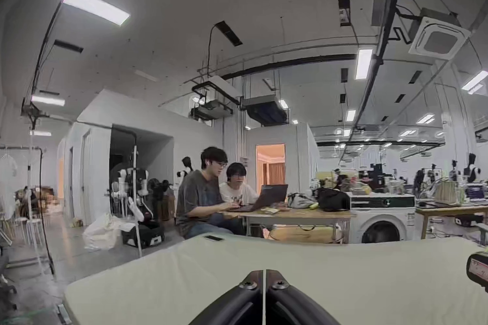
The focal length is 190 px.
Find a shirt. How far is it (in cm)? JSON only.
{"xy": [197, 192], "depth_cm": 151.3}
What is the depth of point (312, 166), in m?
6.858
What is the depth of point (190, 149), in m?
5.213
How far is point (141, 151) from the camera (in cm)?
486.4
